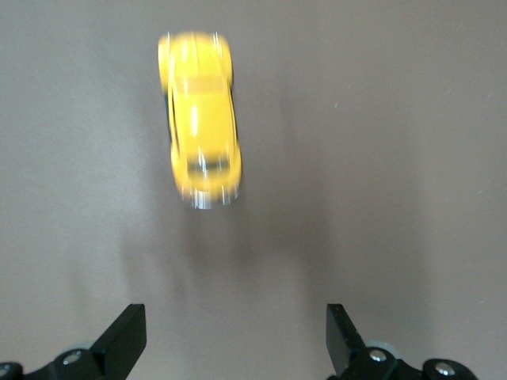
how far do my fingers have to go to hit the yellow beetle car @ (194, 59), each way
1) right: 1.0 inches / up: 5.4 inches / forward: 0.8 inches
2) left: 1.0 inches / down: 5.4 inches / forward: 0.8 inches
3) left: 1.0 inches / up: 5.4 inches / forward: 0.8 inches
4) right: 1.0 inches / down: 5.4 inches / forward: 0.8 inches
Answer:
3
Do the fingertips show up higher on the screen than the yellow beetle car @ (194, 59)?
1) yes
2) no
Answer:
2
